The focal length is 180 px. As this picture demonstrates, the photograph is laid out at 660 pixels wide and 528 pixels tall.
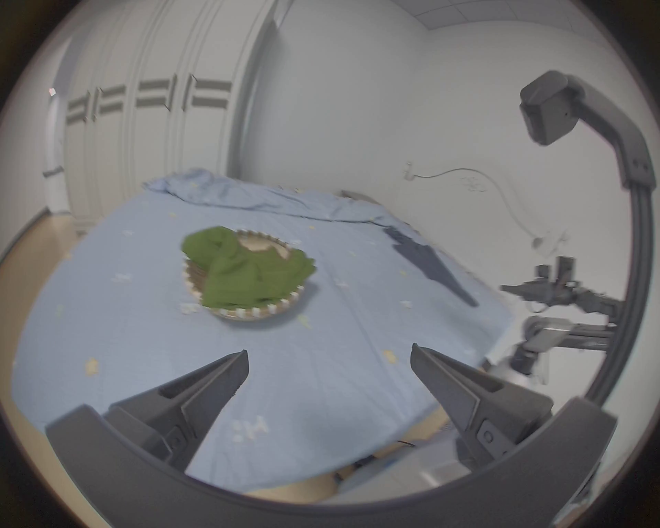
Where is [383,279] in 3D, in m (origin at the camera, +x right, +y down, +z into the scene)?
(0.194, 0.056, 0.628)

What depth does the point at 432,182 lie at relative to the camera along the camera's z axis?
129.7 cm

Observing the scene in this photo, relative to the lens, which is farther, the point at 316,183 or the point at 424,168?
the point at 316,183

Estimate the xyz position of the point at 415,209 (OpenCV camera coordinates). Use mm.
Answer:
(770, -492, 1464)

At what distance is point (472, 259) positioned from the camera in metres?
1.027

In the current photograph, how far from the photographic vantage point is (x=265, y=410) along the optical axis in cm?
21.1

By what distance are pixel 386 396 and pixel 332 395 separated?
0.106 metres

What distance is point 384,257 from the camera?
0.784 m

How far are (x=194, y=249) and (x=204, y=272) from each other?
0.057 m

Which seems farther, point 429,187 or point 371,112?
point 371,112

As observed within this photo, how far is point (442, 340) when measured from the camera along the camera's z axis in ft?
1.441

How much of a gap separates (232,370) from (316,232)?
2.415ft

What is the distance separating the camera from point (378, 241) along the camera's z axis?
94.7 centimetres

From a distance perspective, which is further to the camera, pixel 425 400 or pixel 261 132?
pixel 261 132

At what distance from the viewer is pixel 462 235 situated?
1.093 meters

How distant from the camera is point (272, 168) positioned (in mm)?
1627

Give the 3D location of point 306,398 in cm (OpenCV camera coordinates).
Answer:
(-3.8, 21.7, 24.5)

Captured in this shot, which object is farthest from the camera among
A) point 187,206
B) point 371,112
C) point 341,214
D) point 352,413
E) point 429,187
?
point 371,112

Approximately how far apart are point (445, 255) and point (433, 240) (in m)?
0.206

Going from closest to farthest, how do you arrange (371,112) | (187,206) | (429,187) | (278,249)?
(278,249) → (187,206) → (429,187) → (371,112)

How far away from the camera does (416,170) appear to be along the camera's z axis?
56.65 inches

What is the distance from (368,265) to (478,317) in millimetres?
533

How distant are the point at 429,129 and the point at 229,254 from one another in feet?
6.219
